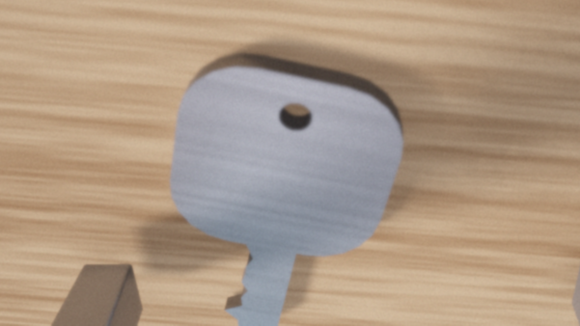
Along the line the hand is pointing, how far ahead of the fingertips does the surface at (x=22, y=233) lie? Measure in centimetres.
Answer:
0.5 cm.
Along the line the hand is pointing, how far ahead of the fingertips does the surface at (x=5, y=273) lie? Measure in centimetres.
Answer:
0.5 cm.
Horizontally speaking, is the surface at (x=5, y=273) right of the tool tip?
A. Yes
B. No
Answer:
B. No
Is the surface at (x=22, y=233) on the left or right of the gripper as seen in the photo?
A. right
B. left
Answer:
B. left
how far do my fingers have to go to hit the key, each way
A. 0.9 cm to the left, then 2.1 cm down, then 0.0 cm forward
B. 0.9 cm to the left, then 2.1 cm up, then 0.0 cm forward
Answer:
B. 0.9 cm to the left, then 2.1 cm up, then 0.0 cm forward
